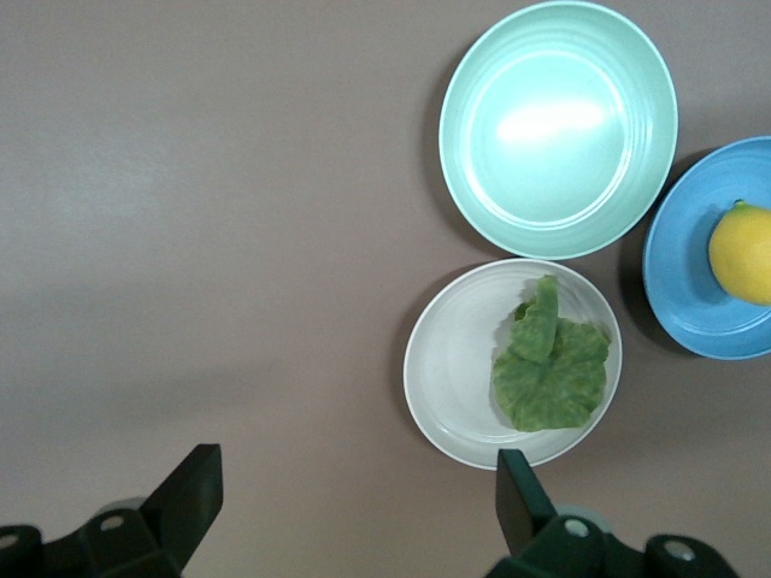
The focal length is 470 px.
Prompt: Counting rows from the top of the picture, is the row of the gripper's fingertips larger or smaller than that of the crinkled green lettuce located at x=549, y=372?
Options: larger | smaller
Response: larger

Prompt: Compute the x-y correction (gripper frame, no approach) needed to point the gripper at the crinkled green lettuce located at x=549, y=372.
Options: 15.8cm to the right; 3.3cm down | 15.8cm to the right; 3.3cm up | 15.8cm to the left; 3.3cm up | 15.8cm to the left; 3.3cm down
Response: 15.8cm to the right; 3.3cm down

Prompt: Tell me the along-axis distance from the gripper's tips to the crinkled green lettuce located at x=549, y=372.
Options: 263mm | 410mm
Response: 263mm

